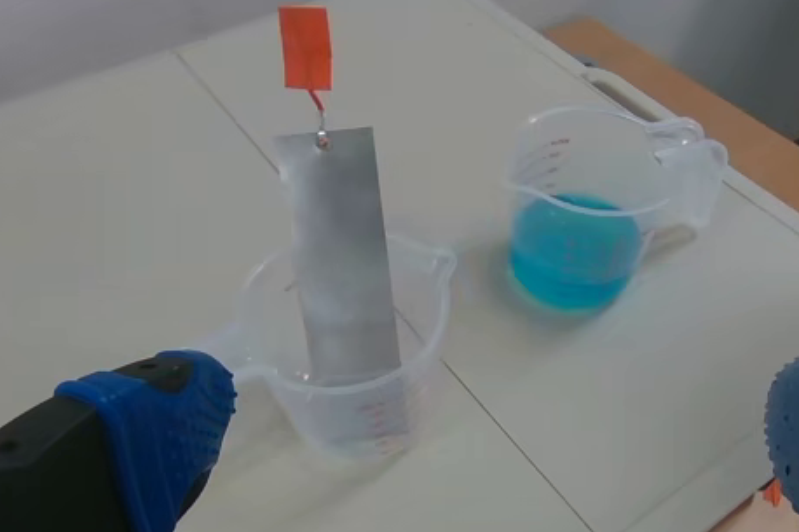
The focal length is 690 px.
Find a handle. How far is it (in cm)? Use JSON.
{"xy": [302, 47], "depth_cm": 28.8}
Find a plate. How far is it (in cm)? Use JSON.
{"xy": [339, 252], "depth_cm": 31.9}
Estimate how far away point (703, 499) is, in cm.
33.7
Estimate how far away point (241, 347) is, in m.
0.288
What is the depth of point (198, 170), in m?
0.481
